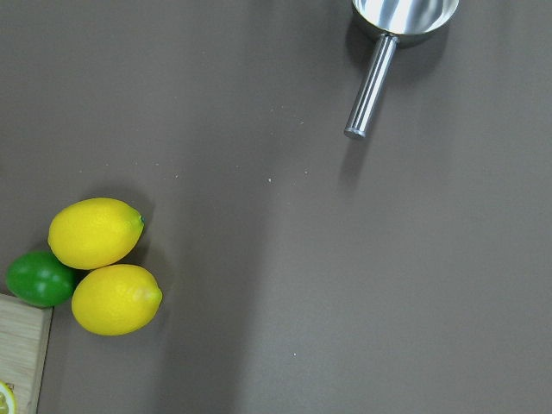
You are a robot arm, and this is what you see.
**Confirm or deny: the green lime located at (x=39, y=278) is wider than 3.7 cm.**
yes

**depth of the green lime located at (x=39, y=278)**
Approximately 38.1 cm.

